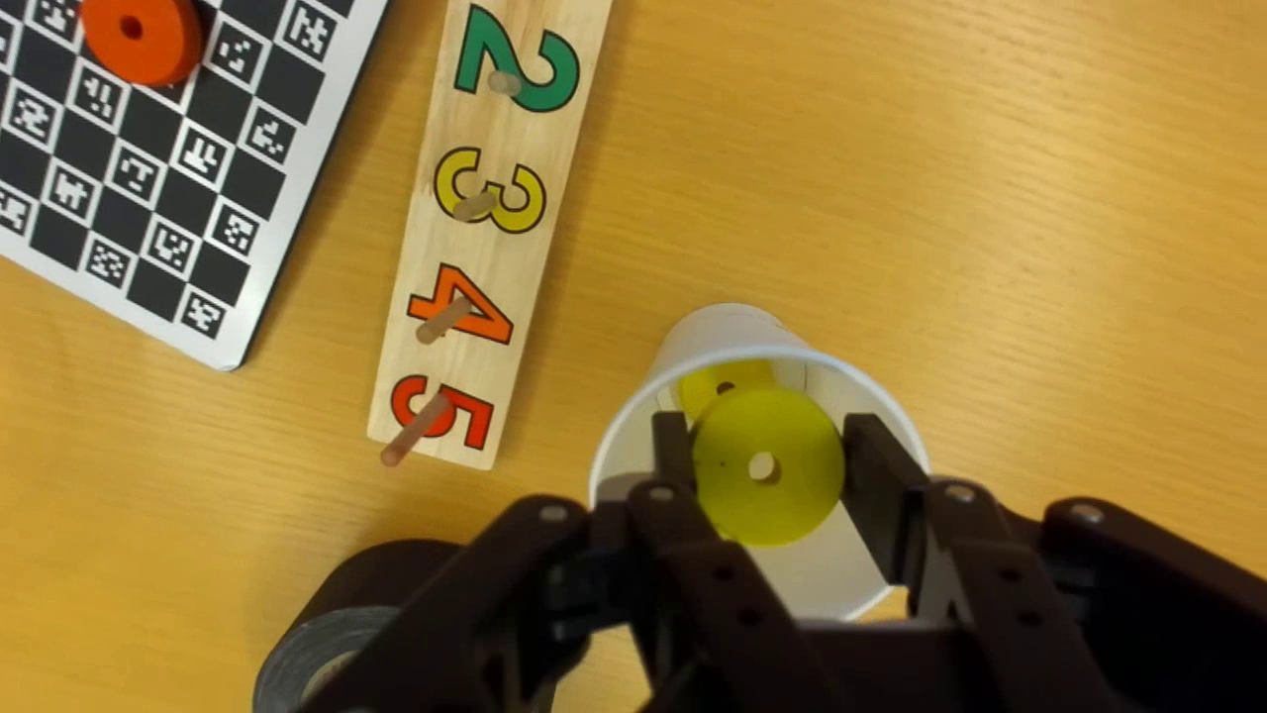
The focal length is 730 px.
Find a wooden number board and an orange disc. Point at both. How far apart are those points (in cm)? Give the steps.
Wooden number board: pixel (499, 145), depth ≈ 26.1 cm
Orange disc: pixel (143, 33), depth ≈ 24.7 cm
Gap across the image ≈ 12.3 cm
Depth gap = 26.1 - 24.7 = 1.4 cm
Straight-line distance = √(gap across the image² + depth gap²) = √(12.3² + 1.4²) = 12.4 cm
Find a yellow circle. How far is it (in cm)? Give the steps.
Position in the image: (767, 449)
Opposite edges: (768, 386), (768, 545)
Apparent size = 545 - 386 = 159 px
Real size ≈ 3.8 cm
Distance from the camera = focal length · real size / apparent size = 730 · 3.8 / 159 = 17.4 cm
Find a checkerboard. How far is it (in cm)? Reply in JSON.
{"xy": [160, 176], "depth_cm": 27.1}
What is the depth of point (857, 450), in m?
0.16
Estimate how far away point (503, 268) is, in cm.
27.6
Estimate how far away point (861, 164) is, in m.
0.27
